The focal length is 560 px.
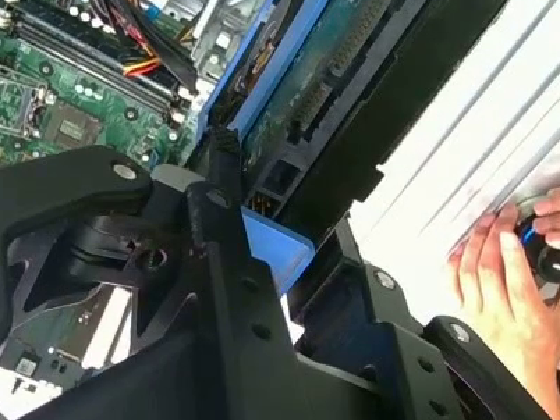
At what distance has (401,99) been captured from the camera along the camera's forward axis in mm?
112

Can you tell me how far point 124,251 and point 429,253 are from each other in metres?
0.46

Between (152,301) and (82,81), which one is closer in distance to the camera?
(152,301)

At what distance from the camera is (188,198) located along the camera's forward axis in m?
0.11

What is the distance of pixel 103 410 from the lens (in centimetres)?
6.5

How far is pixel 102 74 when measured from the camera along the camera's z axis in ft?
1.40

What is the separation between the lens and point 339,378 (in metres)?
0.09

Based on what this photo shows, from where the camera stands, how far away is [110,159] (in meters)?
0.11

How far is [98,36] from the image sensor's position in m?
0.41

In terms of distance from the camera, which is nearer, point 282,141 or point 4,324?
point 4,324

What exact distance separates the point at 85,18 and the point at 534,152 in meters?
0.38

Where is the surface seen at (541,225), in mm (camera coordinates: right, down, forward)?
(215, 13, 474)

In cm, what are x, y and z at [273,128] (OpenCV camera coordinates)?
(-0.2, -1.9, 13.0)

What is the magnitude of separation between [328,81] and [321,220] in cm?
3.3

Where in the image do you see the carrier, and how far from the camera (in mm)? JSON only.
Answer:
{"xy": [348, 68], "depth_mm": 112}

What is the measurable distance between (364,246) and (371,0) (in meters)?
0.43

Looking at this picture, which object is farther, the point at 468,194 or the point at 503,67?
the point at 468,194

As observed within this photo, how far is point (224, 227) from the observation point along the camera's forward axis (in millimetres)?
104
